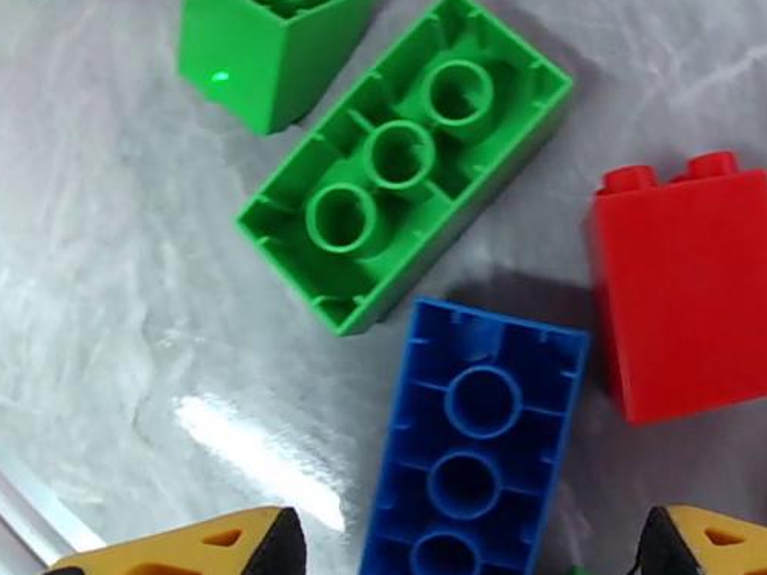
Suppose the red lego at 692,285 gets towed away from the long blue lego at 470,468. Which side of the red lego at 692,285 is at the back, right or left? left
Trimming the picture from its right side, which would disappear sooner: the red lego at 692,285 or the long green lego at 396,154? the red lego
